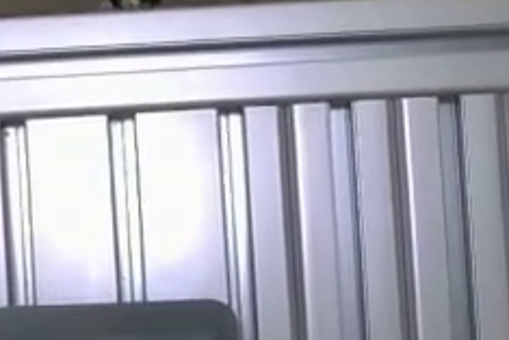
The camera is 306 mm above the table.
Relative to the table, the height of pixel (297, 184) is 0 mm.
